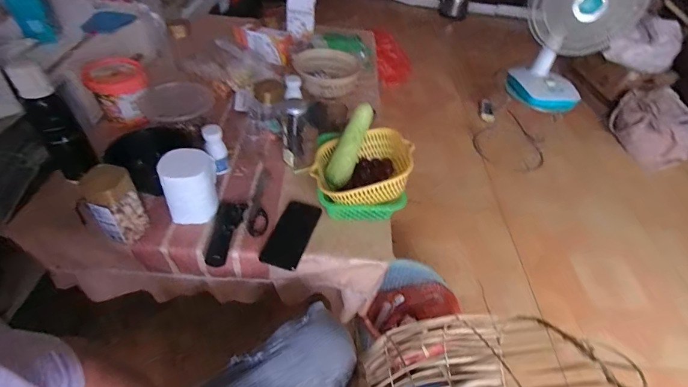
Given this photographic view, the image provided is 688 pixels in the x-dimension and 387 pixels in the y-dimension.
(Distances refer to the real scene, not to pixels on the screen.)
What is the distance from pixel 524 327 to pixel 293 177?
1.800 ft

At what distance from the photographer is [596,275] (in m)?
1.124

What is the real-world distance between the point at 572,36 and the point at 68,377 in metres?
1.690

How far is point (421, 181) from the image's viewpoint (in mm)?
1471

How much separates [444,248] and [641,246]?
65.9 centimetres

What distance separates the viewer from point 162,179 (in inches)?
25.10

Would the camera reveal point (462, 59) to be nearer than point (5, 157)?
No

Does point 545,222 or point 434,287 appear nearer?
point 434,287

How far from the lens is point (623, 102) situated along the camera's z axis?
5.993ft

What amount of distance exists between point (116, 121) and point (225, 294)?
1.647 feet

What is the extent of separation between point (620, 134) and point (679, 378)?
1.280m

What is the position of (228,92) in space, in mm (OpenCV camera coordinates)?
(-337, -295, 1039)

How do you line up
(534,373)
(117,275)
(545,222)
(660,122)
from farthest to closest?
1. (660,122)
2. (545,222)
3. (117,275)
4. (534,373)

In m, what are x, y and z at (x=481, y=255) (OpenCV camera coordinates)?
(0.475, 0.215, 1.233)

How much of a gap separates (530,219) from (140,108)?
129.6 centimetres

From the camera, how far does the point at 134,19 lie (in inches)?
44.47

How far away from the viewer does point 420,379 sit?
803mm

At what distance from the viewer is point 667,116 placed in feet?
5.408

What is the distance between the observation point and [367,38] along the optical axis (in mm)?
1460

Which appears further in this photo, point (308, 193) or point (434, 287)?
point (434, 287)

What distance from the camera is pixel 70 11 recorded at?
4.057ft

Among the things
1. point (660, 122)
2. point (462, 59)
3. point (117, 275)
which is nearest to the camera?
point (117, 275)

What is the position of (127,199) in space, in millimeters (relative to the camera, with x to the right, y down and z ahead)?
(-379, 11, 624)
